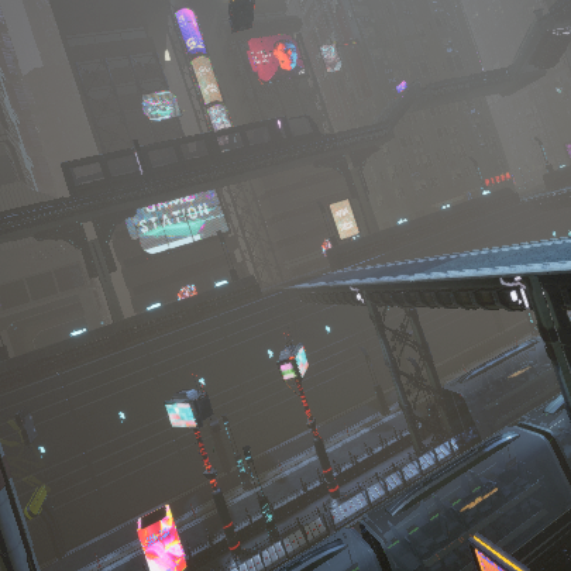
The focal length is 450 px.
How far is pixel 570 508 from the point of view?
1792cm

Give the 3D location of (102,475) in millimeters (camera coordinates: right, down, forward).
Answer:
(-13223, 13618, 36127)

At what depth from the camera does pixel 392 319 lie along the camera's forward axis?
43.3m

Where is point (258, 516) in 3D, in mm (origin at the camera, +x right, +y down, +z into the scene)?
(-1502, 14180, 30336)

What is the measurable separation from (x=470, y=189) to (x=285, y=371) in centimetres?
4573

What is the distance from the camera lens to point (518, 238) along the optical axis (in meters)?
48.0

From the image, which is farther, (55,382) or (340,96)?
(340,96)

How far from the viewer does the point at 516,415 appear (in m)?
26.5

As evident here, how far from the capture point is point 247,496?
109 feet

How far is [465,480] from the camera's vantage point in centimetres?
1877

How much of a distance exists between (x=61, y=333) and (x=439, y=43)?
59002 millimetres

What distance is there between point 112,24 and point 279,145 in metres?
24.8

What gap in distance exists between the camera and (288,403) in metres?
40.2

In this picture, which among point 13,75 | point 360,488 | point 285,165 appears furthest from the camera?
point 13,75

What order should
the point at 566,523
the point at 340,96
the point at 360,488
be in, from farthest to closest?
the point at 340,96 > the point at 360,488 > the point at 566,523

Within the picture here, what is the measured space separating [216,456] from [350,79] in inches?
1920

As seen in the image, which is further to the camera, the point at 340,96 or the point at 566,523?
the point at 340,96

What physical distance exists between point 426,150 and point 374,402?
3510cm

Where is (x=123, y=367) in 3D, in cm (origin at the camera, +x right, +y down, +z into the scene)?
(-1222, 597, 3656)

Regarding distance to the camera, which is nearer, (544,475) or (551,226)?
(544,475)

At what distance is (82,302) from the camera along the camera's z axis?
49.8 meters

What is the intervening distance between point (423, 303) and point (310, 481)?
16516 mm

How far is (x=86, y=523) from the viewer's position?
118 feet
